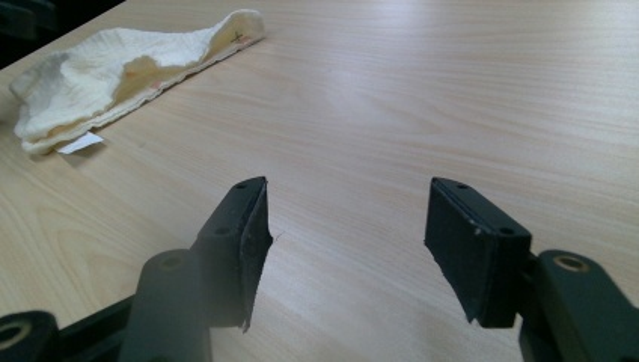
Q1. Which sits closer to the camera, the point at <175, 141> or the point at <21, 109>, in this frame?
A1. The point at <175, 141> is nearer the lens.

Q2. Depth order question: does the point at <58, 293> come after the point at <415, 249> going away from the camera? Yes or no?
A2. Yes.

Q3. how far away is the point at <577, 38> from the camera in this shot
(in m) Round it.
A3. I'd say 0.22 m.

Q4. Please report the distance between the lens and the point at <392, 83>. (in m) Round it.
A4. I'd say 0.24 m.

